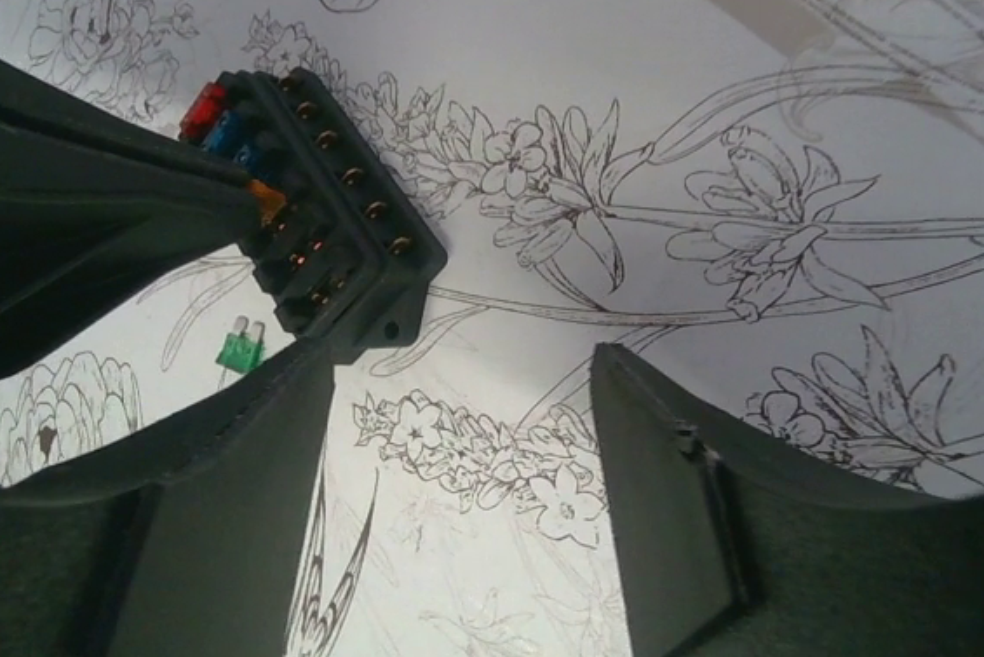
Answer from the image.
the green fuse horizontal side vs hand ... left
jaw tips to the green fuse forward along the gripper's pointing direction (meters) ... 0.054
